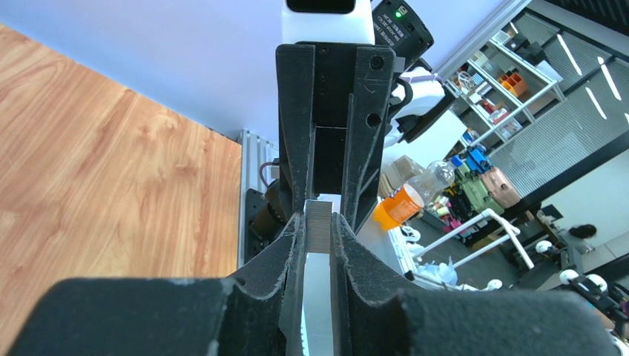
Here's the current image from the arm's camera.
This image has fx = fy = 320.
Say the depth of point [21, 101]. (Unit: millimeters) It's roughly 463 mm from the lens.
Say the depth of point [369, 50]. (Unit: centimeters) About 17.8 cm.
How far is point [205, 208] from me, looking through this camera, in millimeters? Point [205, 208] sits about 570 mm away.
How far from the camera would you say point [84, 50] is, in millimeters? It's 622 mm away.
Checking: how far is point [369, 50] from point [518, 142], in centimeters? Looks like 476.1 cm.
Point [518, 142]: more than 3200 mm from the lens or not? Yes.
